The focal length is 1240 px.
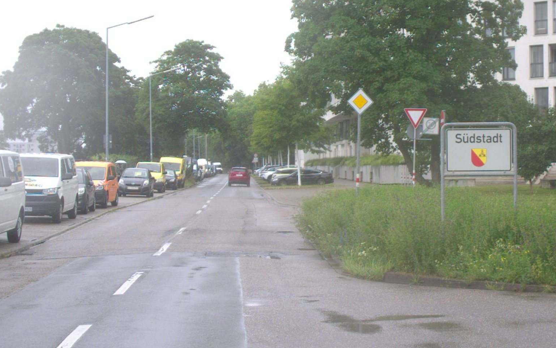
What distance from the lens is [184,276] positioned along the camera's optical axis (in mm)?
17112

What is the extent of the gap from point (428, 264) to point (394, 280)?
1.74ft

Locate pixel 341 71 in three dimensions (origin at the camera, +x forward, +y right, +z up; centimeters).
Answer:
(5421, 276, 445)

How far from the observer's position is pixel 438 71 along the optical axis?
54.2 metres

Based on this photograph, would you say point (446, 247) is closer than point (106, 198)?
Yes

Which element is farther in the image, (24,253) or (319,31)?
(319,31)

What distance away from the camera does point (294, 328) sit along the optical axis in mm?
11434

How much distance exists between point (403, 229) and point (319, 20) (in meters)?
41.4

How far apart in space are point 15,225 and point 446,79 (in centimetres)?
3222

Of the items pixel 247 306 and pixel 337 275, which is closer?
pixel 247 306

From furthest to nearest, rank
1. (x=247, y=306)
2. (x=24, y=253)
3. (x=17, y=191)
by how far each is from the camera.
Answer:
(x=17, y=191) → (x=24, y=253) → (x=247, y=306)

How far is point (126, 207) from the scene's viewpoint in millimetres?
46139

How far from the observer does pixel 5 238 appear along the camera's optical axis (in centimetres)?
2430

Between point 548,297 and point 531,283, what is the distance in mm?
349

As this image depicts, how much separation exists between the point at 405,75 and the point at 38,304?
137 ft

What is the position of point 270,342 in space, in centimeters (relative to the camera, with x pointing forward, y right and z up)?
(1060, -7, -143)

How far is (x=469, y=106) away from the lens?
5656cm

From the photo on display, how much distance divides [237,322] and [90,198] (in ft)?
97.1

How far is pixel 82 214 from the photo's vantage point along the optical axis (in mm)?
38119

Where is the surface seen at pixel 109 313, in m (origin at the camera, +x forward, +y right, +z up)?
(12.75, -1.73, -1.42)

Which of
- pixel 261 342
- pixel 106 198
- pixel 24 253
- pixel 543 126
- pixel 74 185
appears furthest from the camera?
pixel 543 126

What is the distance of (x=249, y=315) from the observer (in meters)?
12.6

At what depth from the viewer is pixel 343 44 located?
2132 inches
